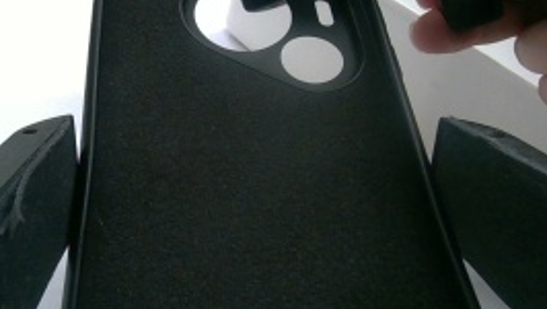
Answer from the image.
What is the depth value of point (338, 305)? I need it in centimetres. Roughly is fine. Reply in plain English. The depth of point (338, 305) is 8 centimeters.
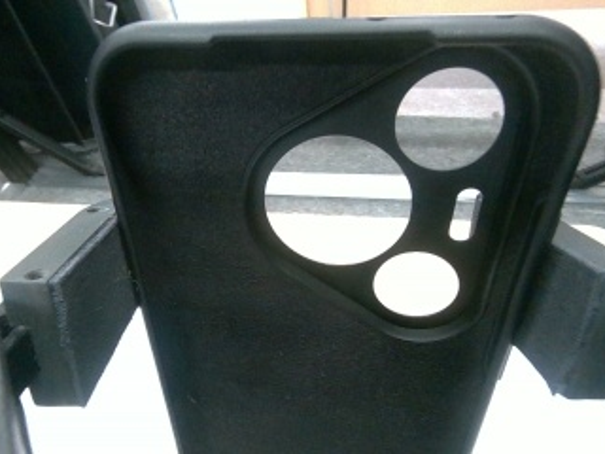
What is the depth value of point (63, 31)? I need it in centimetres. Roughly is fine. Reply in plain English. The depth of point (63, 31) is 115 centimeters.
